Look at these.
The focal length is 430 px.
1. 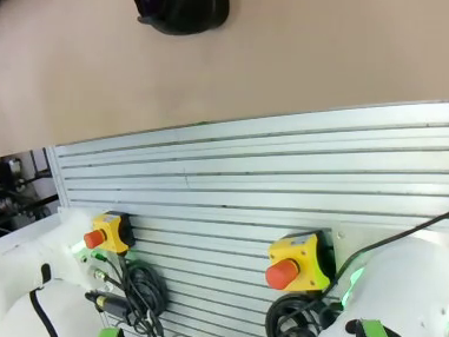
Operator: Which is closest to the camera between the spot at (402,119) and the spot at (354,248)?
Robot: the spot at (402,119)
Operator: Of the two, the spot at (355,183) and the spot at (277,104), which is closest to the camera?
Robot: the spot at (277,104)
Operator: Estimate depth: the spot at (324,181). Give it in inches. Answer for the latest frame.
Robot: 24.0 inches
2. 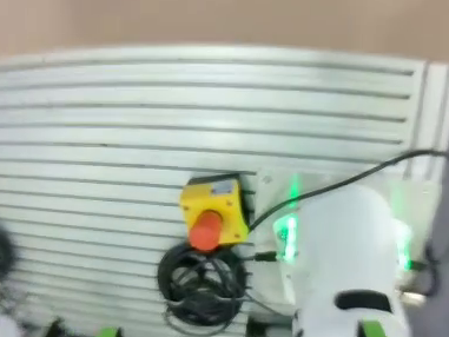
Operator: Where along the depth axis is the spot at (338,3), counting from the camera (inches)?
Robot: 12.6 inches
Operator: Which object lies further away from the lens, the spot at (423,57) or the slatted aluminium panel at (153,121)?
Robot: the slatted aluminium panel at (153,121)
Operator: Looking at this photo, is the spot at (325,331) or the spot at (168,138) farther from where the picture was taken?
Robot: the spot at (168,138)
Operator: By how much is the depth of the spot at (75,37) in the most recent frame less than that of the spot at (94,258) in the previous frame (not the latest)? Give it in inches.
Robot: 24.9 inches
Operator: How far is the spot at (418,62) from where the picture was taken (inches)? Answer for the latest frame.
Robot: 18.0 inches
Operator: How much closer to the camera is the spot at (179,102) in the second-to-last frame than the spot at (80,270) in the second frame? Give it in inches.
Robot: 6.5 inches
